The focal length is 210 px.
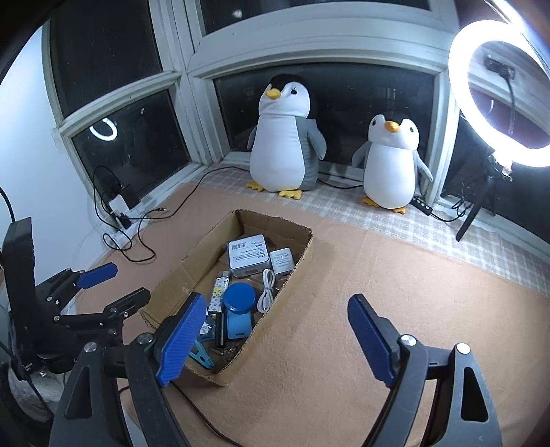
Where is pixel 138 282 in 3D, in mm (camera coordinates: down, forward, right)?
(95, 383, -298)

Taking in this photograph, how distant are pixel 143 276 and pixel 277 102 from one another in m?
0.479

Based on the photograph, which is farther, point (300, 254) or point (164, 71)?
point (164, 71)

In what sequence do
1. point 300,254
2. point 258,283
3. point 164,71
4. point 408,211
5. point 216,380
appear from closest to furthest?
point 216,380
point 258,283
point 300,254
point 408,211
point 164,71

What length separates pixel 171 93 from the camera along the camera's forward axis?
0.527 meters

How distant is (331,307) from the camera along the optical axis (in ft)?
0.986

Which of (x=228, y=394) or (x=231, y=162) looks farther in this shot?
(x=231, y=162)

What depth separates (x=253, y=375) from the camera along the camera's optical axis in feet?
0.796

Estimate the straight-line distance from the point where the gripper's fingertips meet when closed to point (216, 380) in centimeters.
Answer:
16.2

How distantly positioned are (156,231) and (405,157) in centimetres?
60.9

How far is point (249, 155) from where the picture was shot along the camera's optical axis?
686 mm

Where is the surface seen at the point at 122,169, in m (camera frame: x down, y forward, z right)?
(-0.210, 0.495, -0.464)

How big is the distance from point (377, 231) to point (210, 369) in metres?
0.386

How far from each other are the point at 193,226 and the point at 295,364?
38.5 centimetres

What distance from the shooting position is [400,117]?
30.4 cm

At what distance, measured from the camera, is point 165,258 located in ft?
1.386

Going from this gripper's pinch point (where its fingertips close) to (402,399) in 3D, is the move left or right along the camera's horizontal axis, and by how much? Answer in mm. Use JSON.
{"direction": "right", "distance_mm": 37}

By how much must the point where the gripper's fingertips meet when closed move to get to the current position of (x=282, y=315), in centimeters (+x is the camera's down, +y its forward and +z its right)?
(7.8, 17.5, 0.8)

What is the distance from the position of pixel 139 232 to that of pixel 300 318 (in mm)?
491

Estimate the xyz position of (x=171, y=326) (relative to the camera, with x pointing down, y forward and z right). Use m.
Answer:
(0.039, 0.081, -0.046)

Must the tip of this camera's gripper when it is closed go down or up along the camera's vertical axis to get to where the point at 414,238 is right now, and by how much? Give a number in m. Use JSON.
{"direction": "up", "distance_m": 0.036}

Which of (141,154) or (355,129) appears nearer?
(355,129)

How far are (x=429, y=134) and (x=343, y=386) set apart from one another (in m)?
0.517

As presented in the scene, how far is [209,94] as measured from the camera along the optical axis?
561 mm

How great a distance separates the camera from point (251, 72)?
47.1 centimetres

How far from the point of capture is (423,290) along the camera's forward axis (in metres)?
0.284

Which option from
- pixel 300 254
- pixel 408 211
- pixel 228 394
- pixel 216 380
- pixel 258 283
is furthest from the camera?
pixel 408 211
